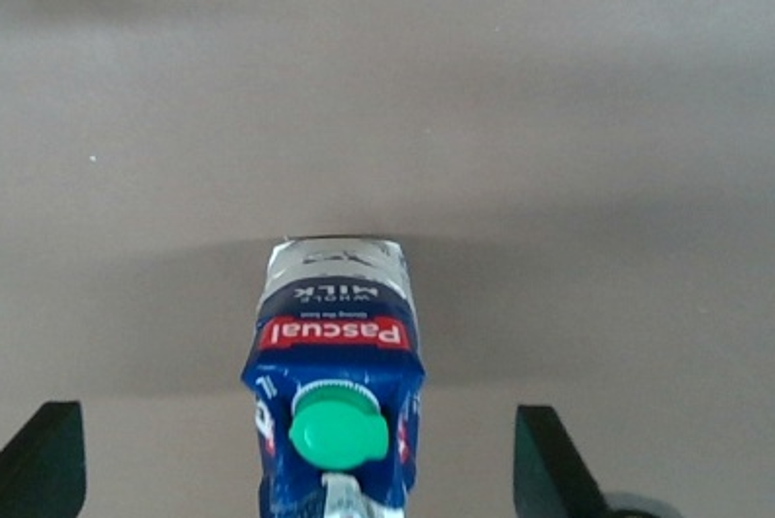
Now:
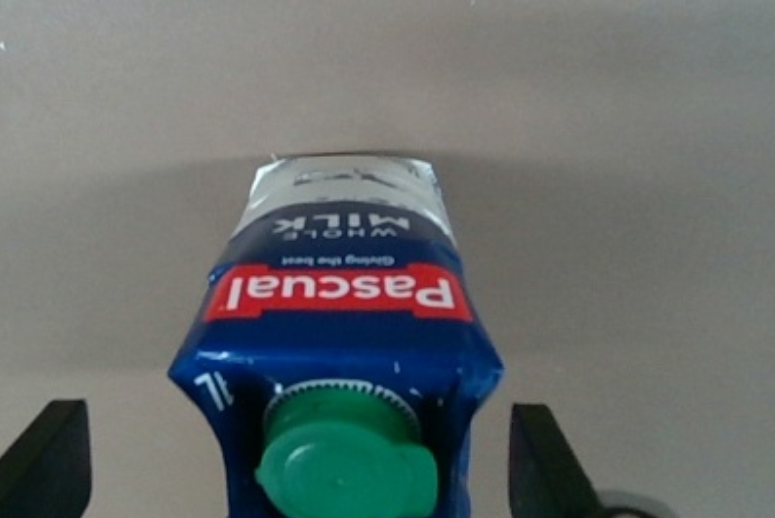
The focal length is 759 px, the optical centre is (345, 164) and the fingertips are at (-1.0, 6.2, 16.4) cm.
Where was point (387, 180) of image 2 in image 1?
[366, 260]
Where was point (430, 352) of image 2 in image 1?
[385, 366]
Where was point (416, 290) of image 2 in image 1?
[379, 332]
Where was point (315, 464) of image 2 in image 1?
[321, 428]
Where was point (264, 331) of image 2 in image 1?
[292, 355]
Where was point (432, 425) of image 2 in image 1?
[385, 405]
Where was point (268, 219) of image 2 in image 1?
[289, 288]
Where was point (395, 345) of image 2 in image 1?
[366, 362]
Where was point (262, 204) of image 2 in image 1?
[282, 276]
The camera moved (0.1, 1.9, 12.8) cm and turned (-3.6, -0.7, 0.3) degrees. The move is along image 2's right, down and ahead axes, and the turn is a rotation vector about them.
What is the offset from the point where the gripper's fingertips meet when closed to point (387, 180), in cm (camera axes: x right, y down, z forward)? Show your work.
In image 1: (366, 260)
Lens distortion: small
With the camera's turn undone = (366, 260) rotated by (3.6, 0.7, -0.3) degrees = (376, 212)
Parallax in y = 212 - 180 = 32 px
Pixels from centre = 212 - 164 = 48 px
Depth = (focal length * move down - pixels from centre * move ahead) / parallax = (759 * 1.9 - 48 * 12.8) / 32 = (1442.1 - 614.4) / 32 = 827.7 / 32 = 25.9 cm
Right of the camera = (x - centre x) * depth / focal length = (387 - 345) * 25.9 / 759 = 1.4 cm
Down from the camera = (y - centre y) * depth / focal length = (180 - 164) * 25.9 / 759 = 0.5 cm
From the fingertips = (right, down, depth) - fingertips = (1.4, 0.5, 25.9) - (-1.0, 6.2, 16.4) = (2.4, -5.7, 9.5) cm
Between the fingers? no
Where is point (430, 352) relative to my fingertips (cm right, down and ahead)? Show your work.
In image 1: (385, 366)
Lens distortion: small
With the camera's turn undone = (385, 366) rotated by (3.6, 0.7, -0.3) degrees = (395, 316)
Parallax in y = 316 - 352 = -36 px
Pixels from centre = 316 - 164 = 152 px
Depth = (focal length * move down - pixels from centre * move ahead) / parallax = (759 * 1.9 - 152 * 12.8) / (-36) = (1442.1 - 1945.6) / (-36) = -503.5 / (-36) = 14.0 cm
Right of the camera = (x - centre x) * depth / focal length = (430 - 345) * 14.0 / 759 = 1.6 cm
Down from the camera = (y - centre y) * depth / focal length = (352 - 164) * 14.0 / 759 = 3.5 cm
From the fingertips = (right, down, depth) - fingertips = (1.6, 3.5, 14.0) - (-1.0, 6.2, 16.4) = (2.6, -2.7, -2.4) cm
Between the fingers? no
